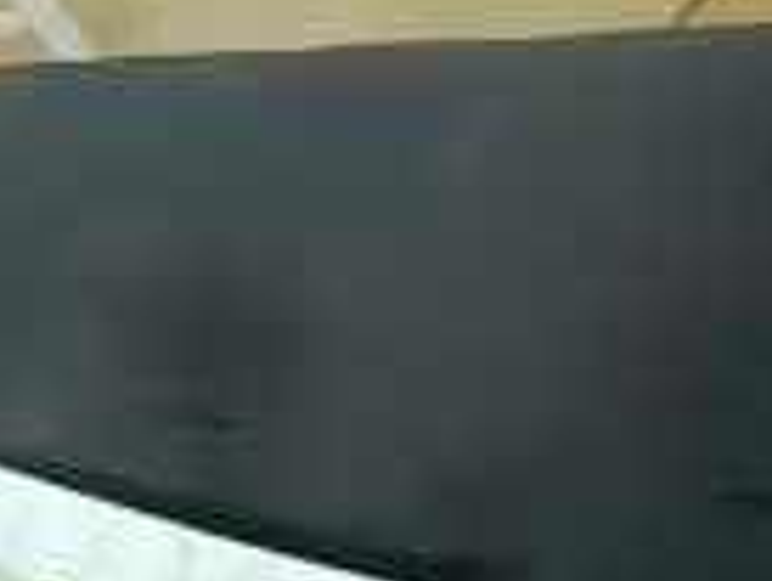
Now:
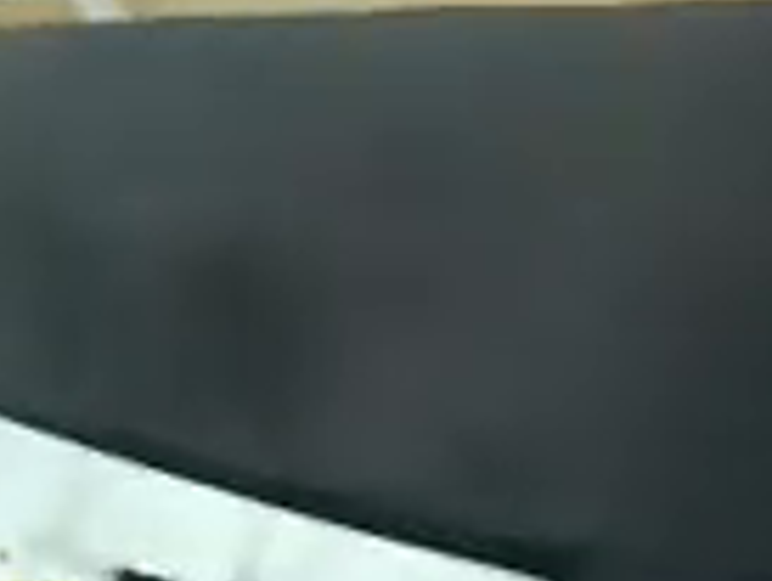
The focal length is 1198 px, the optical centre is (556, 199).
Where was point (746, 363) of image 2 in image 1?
[653, 386]
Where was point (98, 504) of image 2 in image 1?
[41, 532]
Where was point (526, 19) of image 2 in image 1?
[454, 53]
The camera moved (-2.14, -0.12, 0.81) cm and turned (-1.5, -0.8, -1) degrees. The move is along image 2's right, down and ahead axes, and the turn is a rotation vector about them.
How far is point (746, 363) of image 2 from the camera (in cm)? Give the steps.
Same point in image 1: (653, 386)
Lens distortion: small
Corrected for the turn = (653, 386) rotated by (1.5, 0.8, 1) degrees = (666, 356)
Shift in x = 666 - 746 = -80 px
Pixels from centre = 666 - 556 = 110 px
Depth = (focal length * move right - pixels from centre * move ahead) / shift = (1198 * (-2.14) - 110 * 0.81) / (-80) = (-2563.72 - 89.1) / (-80) = -2652.82 / (-80) = 33.2 cm
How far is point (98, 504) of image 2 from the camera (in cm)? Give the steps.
Same point in image 1: (41, 532)
Lens distortion: too large to triangulate
Depth ≈ 37.8 cm
